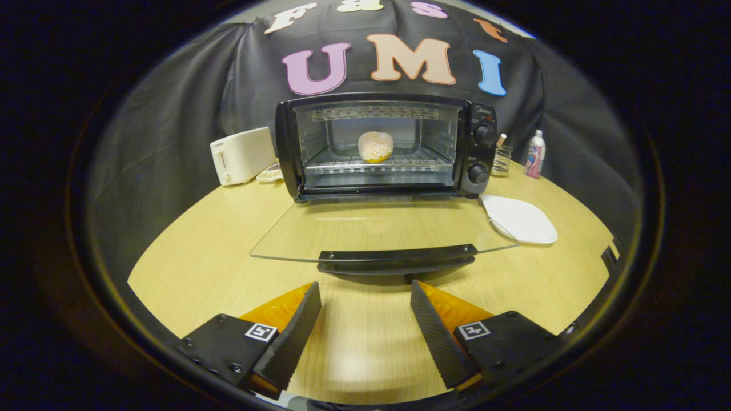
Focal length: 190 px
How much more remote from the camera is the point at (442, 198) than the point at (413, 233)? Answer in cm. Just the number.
5.7
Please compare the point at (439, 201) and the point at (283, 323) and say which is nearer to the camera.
point at (283, 323)
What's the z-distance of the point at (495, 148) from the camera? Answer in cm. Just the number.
23.9
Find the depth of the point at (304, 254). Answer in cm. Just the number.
20.4
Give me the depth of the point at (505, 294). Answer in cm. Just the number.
13.5
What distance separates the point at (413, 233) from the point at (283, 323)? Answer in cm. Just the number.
19.5
